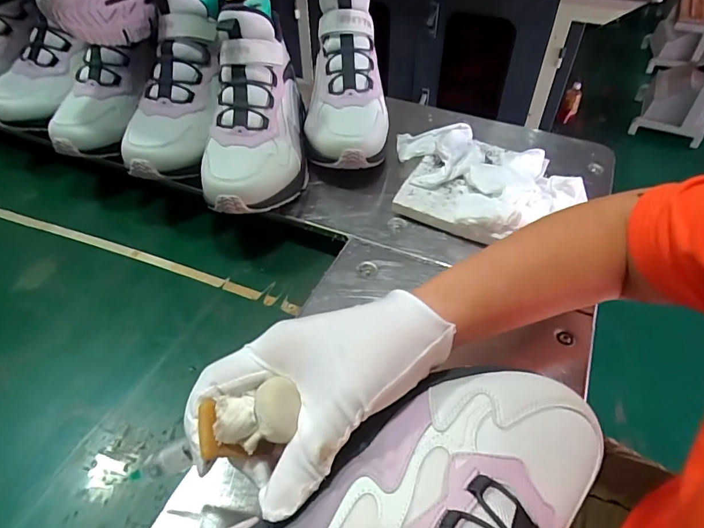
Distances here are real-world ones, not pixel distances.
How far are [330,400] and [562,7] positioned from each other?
1481 mm

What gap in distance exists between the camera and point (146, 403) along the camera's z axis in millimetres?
377

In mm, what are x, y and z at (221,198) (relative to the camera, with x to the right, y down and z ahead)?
(-122, -62, 428)

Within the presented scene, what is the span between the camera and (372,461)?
0.221 meters

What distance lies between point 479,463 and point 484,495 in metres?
0.015

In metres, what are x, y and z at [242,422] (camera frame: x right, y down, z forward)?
(-0.053, 0.077, 0.222)

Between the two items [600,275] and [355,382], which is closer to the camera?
[355,382]

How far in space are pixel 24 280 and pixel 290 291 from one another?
0.282 meters

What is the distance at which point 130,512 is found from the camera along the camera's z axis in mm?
315

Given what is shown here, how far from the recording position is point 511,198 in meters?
0.437

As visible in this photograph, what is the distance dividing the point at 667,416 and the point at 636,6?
1121 millimetres

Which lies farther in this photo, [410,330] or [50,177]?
[50,177]

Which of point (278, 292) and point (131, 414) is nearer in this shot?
point (131, 414)

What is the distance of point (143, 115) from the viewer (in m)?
0.491

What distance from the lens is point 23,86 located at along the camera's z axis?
1.853 ft

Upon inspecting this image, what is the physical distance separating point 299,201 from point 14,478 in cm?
33.7

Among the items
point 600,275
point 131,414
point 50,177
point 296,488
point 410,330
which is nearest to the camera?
point 296,488

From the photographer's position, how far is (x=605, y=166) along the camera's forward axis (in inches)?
21.07

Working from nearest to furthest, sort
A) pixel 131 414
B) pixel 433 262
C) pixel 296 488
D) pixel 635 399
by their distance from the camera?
pixel 296 488, pixel 131 414, pixel 433 262, pixel 635 399

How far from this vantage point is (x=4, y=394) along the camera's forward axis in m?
0.378

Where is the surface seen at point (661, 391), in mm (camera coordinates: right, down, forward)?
(710, 293, 1032)

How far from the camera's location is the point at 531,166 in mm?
473

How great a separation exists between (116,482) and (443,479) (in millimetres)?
251
